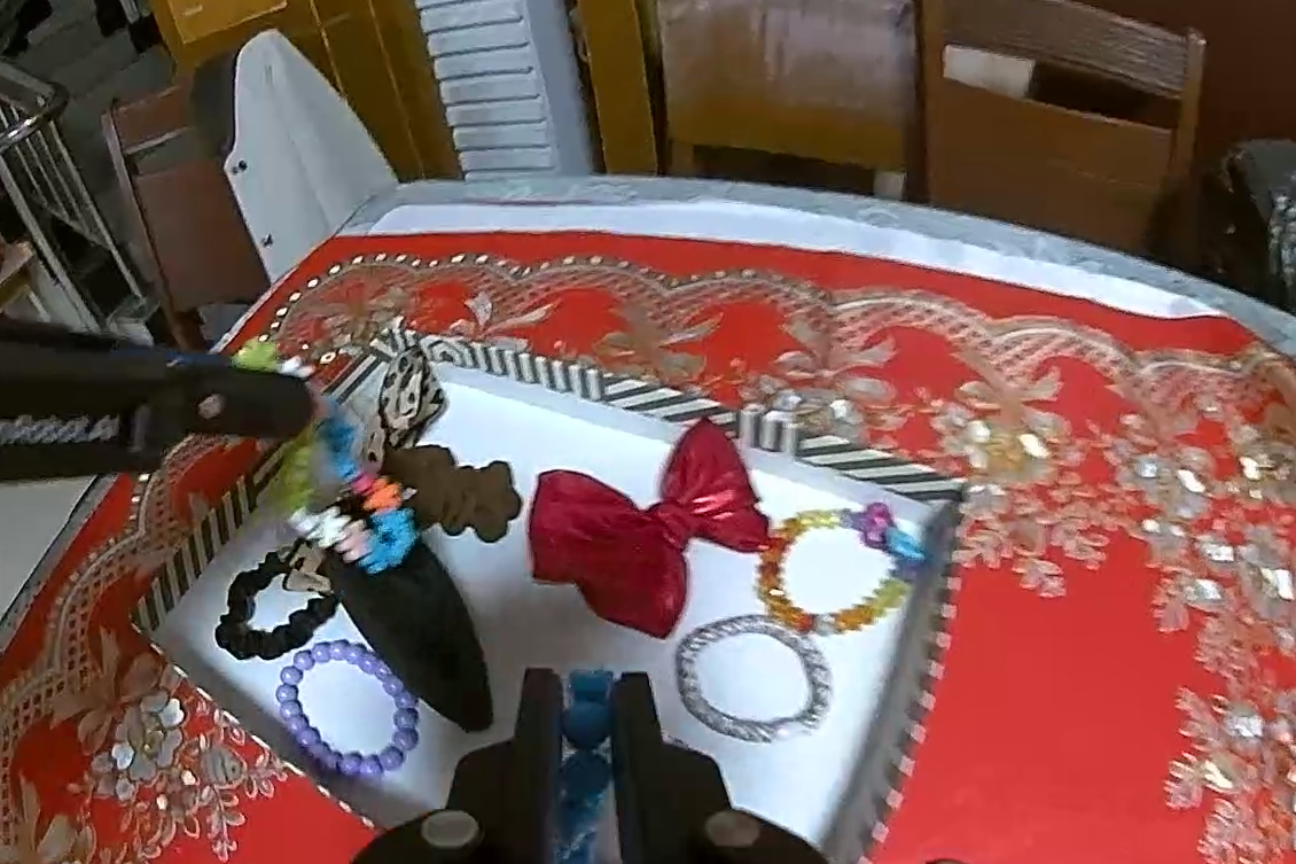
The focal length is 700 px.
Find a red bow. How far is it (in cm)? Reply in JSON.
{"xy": [646, 545], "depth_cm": 29.4}
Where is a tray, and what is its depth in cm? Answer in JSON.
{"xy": [920, 646], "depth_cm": 24.5}
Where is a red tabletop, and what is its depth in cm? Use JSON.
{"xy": [1122, 646], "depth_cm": 24.1}
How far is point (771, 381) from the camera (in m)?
0.38
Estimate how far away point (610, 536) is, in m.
0.29
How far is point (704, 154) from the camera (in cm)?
91.8
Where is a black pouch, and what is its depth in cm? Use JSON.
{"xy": [428, 633], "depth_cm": 25.8}
